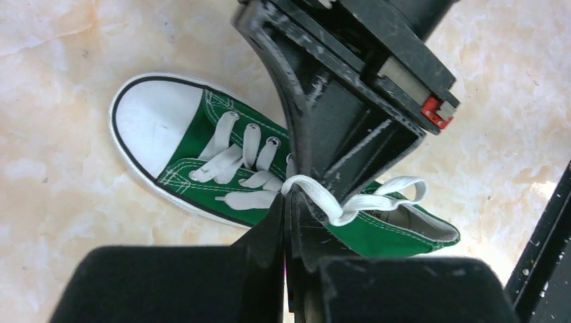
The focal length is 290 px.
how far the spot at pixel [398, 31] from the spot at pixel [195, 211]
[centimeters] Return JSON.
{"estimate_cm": 17.8}
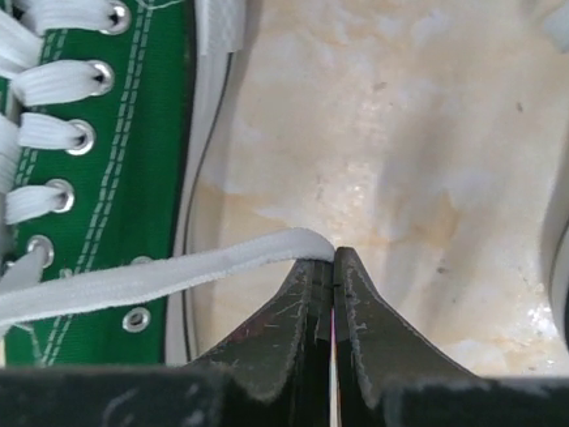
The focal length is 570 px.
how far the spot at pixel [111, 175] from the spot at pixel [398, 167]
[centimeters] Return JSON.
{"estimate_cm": 9.1}
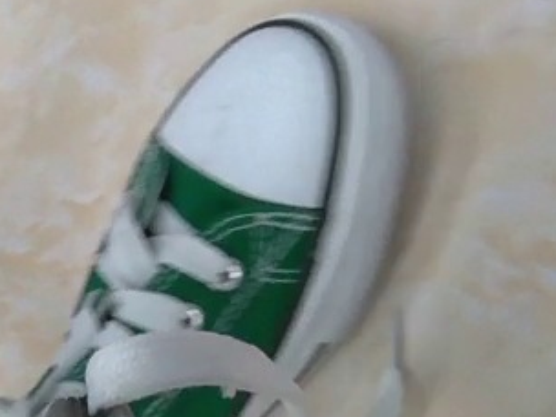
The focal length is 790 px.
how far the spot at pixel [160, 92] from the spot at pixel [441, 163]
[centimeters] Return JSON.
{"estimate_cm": 11.8}
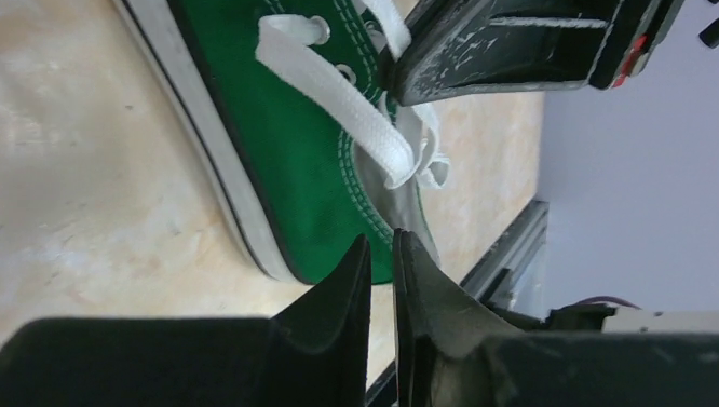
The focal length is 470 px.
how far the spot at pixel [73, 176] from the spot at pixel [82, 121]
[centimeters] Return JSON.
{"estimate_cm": 1.8}
